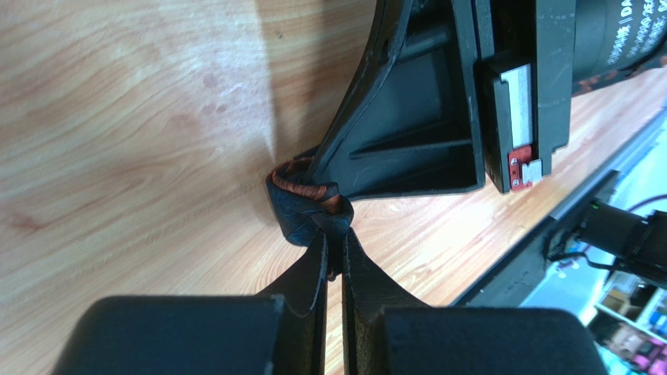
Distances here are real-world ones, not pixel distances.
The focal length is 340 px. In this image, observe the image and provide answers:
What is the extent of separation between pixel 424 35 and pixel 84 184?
12.6cm

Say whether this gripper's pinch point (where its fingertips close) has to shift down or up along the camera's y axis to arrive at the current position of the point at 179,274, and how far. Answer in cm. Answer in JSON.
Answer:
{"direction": "down", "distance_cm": 1.9}

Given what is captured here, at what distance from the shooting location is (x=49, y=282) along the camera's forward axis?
0.12 m

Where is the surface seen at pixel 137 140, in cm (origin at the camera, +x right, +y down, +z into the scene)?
(-7.3, -1.9, 12.3)

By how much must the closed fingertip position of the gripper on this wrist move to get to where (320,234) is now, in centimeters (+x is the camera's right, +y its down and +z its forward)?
(-0.6, -0.2, -1.9)

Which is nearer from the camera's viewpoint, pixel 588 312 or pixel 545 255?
pixel 545 255

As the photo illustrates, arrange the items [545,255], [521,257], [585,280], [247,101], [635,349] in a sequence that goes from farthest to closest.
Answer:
[635,349]
[585,280]
[545,255]
[521,257]
[247,101]

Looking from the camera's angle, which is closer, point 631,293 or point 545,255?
point 545,255

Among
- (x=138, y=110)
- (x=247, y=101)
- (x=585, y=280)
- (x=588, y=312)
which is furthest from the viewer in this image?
(x=588, y=312)

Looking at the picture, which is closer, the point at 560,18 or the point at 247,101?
the point at 560,18

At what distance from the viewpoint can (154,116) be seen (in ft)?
0.40

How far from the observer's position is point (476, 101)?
11.3cm

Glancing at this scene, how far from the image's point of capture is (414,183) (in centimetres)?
14.8

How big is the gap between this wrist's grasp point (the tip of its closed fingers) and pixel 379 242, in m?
0.09

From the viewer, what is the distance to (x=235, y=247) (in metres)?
0.17

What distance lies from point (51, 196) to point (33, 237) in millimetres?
16

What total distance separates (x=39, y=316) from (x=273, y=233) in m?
0.10

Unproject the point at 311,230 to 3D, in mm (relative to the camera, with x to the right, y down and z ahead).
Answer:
(-11, 16, 141)

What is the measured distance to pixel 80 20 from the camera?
10.1cm

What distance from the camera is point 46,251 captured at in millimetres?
118

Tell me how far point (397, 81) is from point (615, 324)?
157.42 inches

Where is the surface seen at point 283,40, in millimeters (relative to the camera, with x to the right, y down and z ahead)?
(-23, -63, 141)

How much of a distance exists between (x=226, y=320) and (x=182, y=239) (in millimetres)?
129

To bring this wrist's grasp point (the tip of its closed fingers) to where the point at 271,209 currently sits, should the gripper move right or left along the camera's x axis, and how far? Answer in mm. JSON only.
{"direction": "left", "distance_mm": 32}

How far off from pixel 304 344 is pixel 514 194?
34.2 cm

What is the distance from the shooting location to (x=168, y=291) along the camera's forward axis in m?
0.15

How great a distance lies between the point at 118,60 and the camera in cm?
11.0
